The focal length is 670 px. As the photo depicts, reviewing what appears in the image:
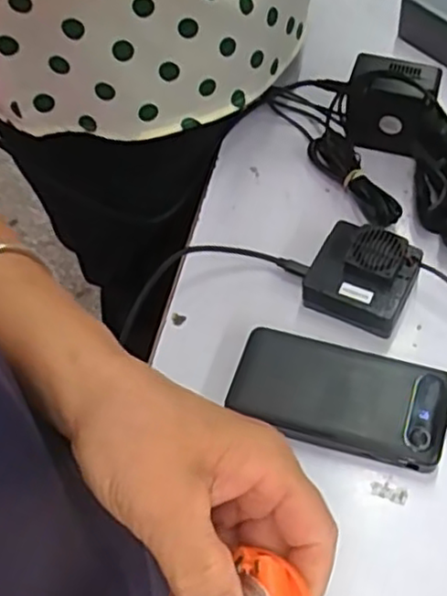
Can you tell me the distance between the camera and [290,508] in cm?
25.8

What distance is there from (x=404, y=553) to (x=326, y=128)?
0.378 meters

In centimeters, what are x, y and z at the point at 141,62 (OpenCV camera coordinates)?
(-5.7, -17.7, 52.3)

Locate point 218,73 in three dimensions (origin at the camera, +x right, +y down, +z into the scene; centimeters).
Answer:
(-0.1, -18.1, 55.1)

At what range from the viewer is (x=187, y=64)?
0.534m

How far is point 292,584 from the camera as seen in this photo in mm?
259

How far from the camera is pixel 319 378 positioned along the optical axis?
1.561 ft

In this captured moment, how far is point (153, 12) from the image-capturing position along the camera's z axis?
19.76 inches

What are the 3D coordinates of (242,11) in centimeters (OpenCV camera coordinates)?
(1.8, -22.4, 52.9)

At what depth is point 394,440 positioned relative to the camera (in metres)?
0.447

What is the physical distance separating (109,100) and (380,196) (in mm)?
228

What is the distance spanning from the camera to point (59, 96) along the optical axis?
54.4cm

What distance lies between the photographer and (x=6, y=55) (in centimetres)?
52.0

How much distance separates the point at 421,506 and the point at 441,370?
99 mm

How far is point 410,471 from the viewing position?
461mm
